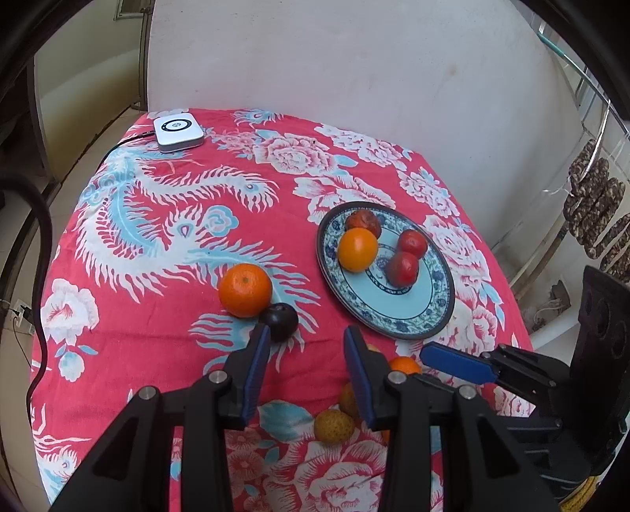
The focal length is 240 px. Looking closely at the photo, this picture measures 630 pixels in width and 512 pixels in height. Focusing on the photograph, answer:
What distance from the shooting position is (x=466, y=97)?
0.33 meters

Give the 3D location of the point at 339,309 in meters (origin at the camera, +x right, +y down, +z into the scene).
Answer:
(0.027, 0.030, 0.180)

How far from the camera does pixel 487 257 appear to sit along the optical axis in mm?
302

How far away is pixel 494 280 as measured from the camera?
274mm

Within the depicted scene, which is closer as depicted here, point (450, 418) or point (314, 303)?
point (450, 418)

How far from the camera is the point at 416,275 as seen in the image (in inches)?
7.49

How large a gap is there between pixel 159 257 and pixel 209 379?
0.410ft

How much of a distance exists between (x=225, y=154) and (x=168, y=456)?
286 mm

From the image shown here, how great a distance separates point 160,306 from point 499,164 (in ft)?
2.71

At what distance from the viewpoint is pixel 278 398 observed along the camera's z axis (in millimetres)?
133

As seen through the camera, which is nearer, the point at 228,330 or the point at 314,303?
the point at 228,330

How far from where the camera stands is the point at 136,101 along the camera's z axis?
133.5cm

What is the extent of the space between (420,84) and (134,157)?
0.48m

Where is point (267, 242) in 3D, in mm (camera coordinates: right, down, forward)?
(-31, -23, 198)

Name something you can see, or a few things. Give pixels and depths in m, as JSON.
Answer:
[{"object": "blue-rimmed plate", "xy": [408, 311], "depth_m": 0.193}, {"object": "red floral cloth", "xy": [166, 339], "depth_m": 0.132}, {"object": "dark plum", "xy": [280, 321], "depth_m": 0.140}, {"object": "loose orange", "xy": [245, 290], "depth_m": 0.139}, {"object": "wrinkled brownish fruit", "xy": [364, 223], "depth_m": 0.199}]

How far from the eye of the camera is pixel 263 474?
4.01 inches

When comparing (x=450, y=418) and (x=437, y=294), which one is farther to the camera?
(x=437, y=294)

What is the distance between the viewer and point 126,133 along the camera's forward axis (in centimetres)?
23.9
